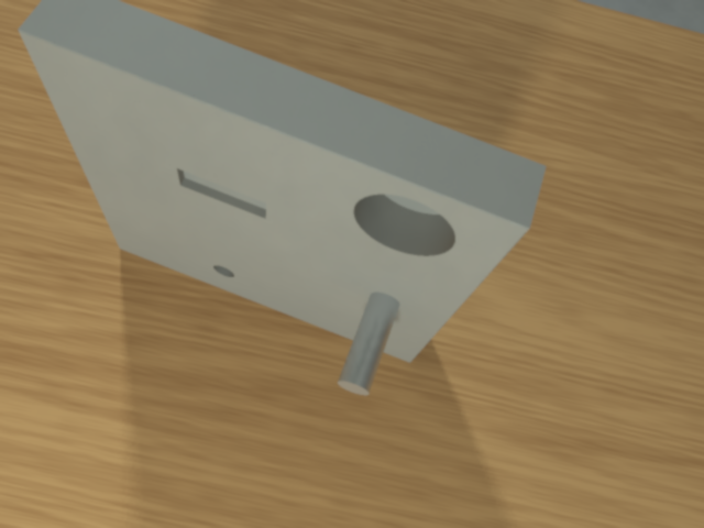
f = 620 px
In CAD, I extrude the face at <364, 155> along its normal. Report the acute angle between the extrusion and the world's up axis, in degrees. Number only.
0

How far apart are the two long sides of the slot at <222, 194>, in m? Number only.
0.014

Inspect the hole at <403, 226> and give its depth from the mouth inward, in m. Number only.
0.021

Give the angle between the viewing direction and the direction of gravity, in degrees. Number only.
25

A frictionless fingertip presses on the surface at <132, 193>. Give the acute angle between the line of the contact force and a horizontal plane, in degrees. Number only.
0

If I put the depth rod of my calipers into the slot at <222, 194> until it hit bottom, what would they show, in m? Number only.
0.004

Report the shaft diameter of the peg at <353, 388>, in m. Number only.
0.015

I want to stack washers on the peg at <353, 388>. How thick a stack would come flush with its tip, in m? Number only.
0.046

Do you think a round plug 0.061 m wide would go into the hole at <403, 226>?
no

